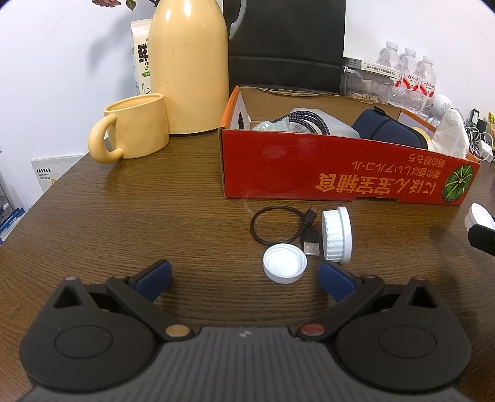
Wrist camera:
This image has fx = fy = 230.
To push the ribbed white lid off the farther of the photo's left and right edges, which side of it do I poke, right or left?
right
Suppose I mirror this picture across its vertical axis. Would the ribbed white lid then appear on the left or right?
left
